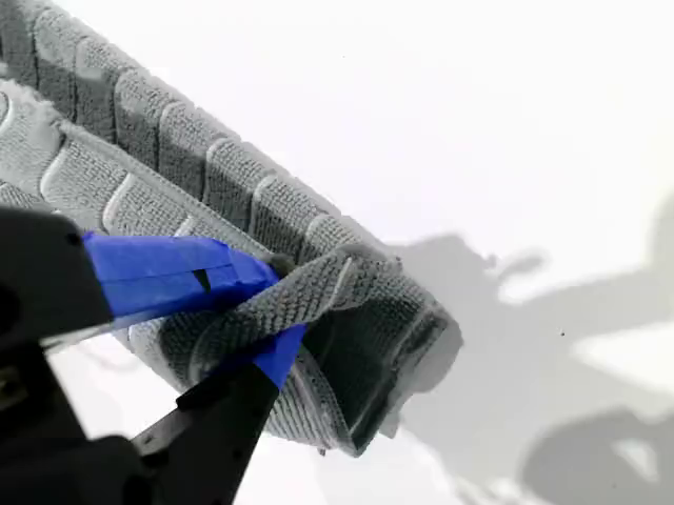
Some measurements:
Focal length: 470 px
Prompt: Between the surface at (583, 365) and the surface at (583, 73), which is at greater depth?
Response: the surface at (583, 365)

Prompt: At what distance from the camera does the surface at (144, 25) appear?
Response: 188 mm

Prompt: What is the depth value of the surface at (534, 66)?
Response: 141 mm

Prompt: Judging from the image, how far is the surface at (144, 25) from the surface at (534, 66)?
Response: 146 mm

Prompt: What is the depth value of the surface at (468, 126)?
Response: 152 mm

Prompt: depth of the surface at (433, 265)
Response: 170 mm

